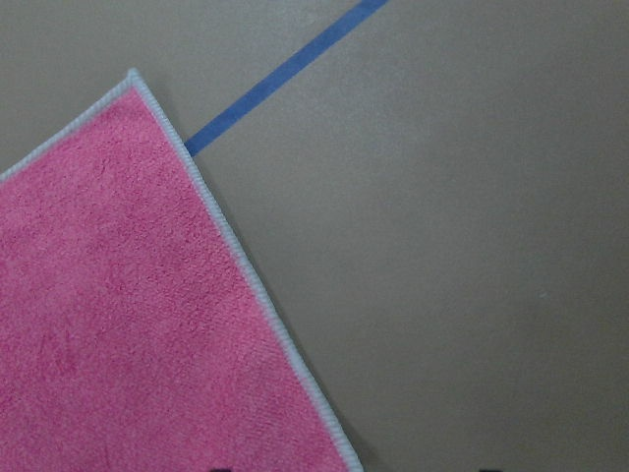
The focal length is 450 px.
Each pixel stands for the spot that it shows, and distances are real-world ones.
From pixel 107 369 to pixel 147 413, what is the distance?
0.089ft

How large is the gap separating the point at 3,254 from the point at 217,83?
0.136 metres

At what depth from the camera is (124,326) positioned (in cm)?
19.9

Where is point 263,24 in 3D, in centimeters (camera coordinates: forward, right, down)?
(20.1, -2.3, -9.3)

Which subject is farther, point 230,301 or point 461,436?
point 230,301

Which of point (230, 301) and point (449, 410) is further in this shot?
point (230, 301)

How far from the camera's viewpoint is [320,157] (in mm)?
186

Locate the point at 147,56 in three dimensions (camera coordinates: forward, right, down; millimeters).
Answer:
(216, -80, -85)

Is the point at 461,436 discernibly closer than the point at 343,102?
Yes

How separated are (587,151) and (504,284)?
2.13 inches

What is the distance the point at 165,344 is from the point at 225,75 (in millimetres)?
121

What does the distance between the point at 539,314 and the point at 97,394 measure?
18.2cm

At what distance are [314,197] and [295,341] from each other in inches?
2.30

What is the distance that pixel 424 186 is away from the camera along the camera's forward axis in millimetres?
172

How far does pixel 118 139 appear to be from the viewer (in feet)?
0.699

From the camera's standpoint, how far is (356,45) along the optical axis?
0.615 feet

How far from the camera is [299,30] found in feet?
0.642

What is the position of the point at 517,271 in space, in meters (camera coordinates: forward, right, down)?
(0.159, 0.071, 0.013)

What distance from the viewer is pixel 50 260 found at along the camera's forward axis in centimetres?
21.4

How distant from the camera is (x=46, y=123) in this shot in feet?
0.747

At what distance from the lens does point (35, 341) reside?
209 millimetres
